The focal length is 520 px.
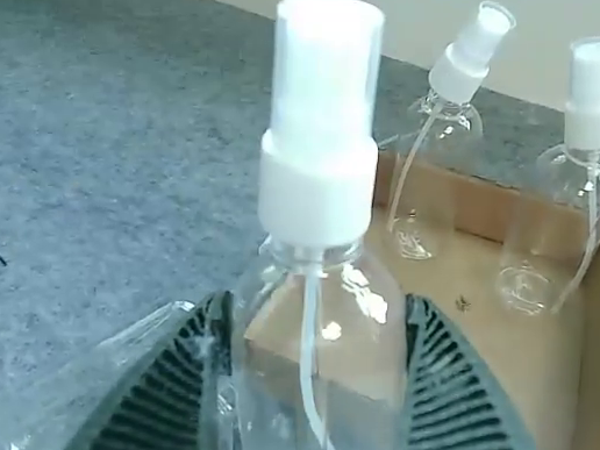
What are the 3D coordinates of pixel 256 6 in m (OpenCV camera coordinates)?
(-0.045, -0.227, 0.544)

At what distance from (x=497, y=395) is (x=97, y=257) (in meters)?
0.262

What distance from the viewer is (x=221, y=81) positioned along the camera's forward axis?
0.447 m

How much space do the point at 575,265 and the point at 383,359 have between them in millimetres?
184

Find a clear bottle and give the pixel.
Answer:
[320,326]

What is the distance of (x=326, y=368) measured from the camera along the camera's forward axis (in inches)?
4.43

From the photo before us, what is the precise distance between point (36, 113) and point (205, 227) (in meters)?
0.185

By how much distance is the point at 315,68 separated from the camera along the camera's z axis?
85 millimetres

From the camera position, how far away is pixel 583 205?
0.740ft

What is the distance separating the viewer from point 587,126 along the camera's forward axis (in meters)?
0.202

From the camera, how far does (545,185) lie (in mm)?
235

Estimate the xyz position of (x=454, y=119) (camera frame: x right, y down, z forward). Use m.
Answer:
(0.073, -0.050, 0.243)

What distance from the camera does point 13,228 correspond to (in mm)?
321

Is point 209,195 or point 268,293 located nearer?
point 268,293

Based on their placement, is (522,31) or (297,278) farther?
(522,31)

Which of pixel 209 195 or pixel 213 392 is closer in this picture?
pixel 213 392

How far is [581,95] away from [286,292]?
0.158 metres

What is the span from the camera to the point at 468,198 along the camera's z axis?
0.990 ft
